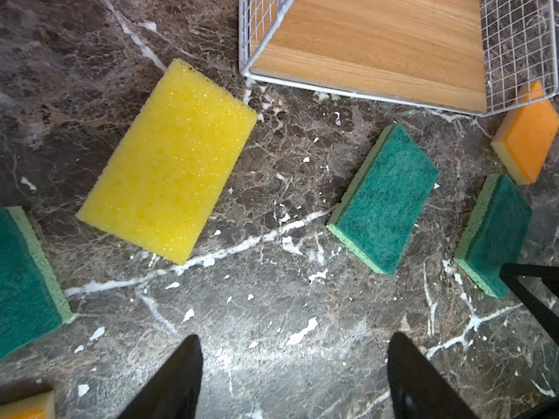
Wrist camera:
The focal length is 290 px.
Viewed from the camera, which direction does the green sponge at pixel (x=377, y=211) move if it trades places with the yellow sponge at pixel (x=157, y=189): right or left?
Left.
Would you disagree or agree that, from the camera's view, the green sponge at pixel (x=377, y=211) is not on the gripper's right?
Disagree.
